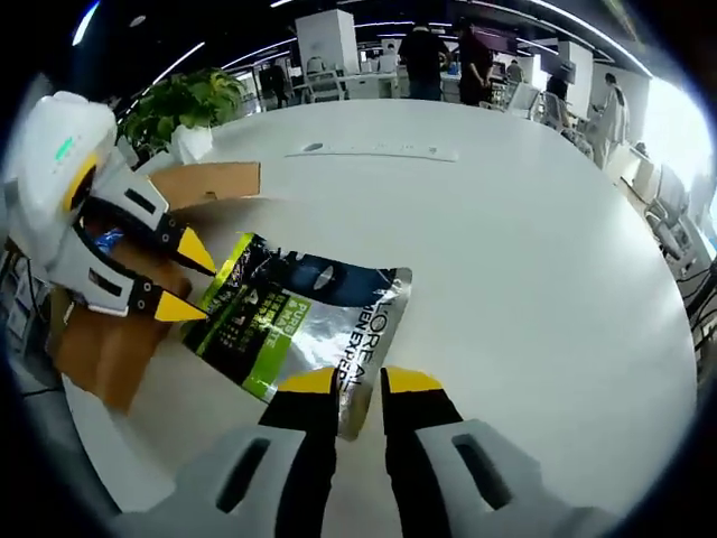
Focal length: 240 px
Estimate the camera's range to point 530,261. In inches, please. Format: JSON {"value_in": 6.7}
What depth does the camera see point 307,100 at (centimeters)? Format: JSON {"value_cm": 272.7}
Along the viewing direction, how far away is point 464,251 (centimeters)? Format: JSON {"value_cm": 18.6}
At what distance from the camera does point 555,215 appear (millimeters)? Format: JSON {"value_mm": 209}
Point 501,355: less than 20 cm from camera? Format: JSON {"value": true}
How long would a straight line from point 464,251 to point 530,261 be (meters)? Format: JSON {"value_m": 0.066}
